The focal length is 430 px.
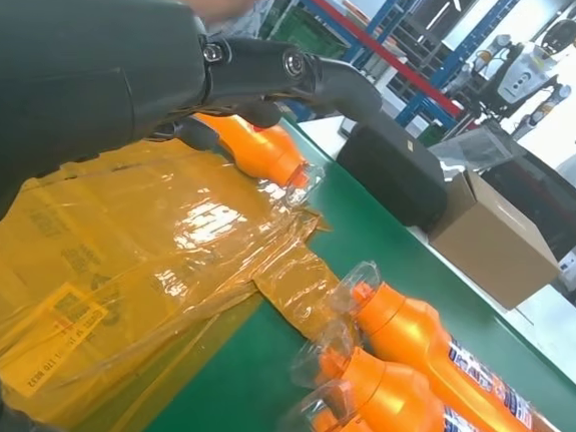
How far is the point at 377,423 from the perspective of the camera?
11.85 inches

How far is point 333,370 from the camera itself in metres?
0.332

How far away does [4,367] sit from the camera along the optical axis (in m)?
0.224

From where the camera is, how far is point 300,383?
0.352 m
